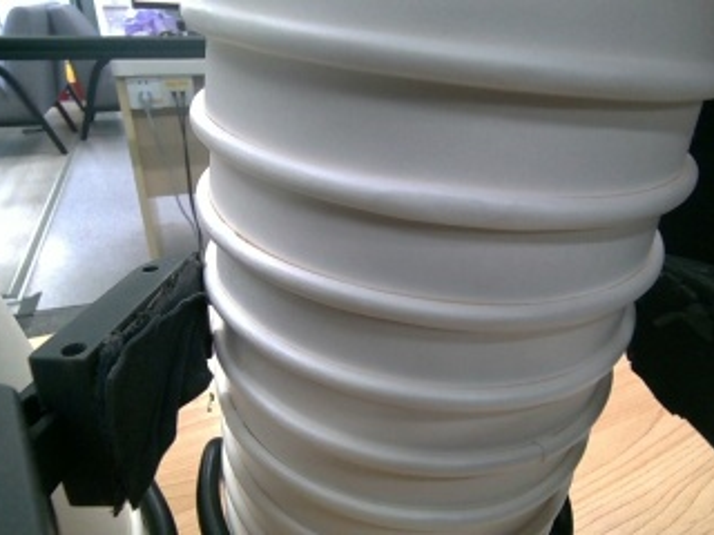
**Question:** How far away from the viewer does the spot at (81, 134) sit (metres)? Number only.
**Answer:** 3.138

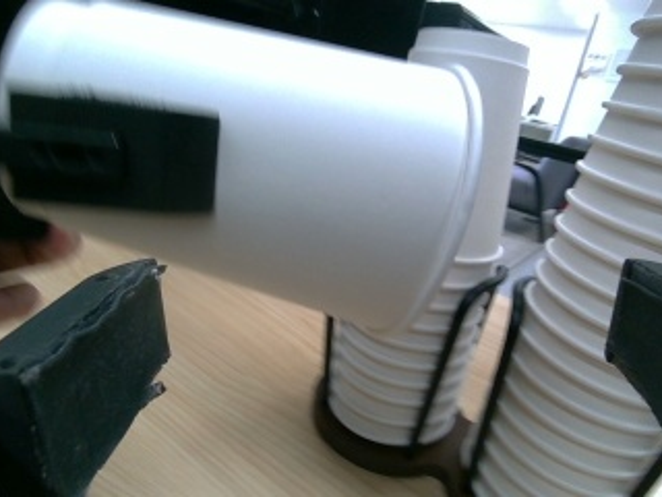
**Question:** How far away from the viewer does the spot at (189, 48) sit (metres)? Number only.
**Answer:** 0.109

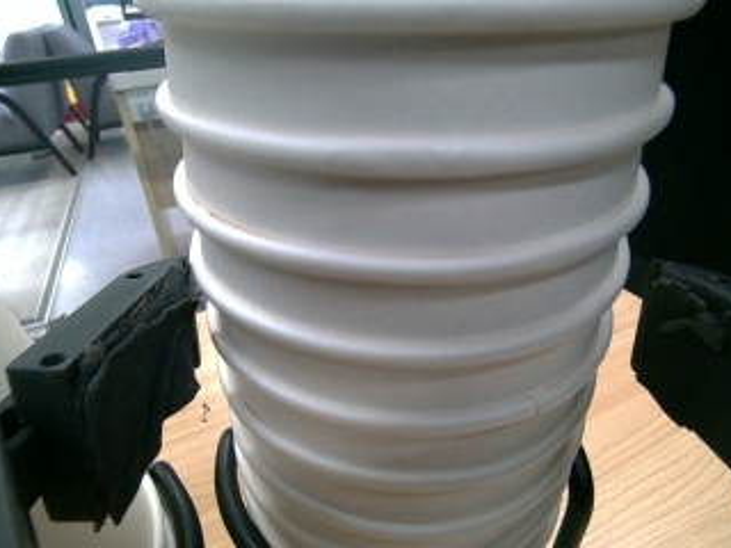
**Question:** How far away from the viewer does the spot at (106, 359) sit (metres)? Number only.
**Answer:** 0.068

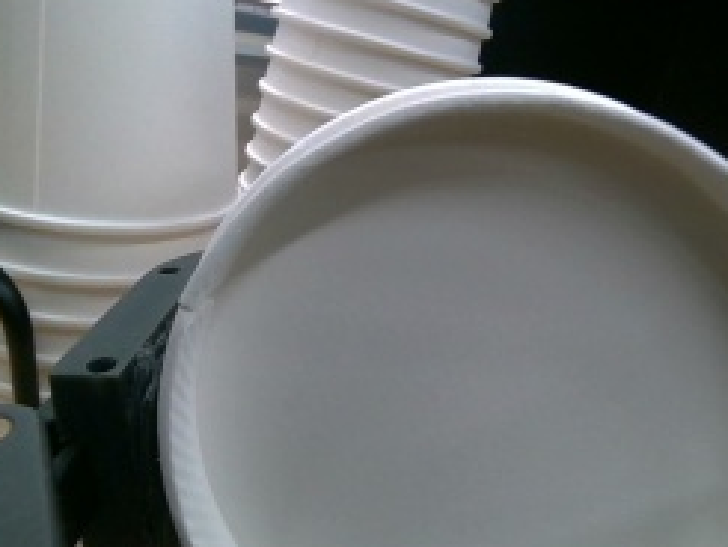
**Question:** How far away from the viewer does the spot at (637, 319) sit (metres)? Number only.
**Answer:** 0.072

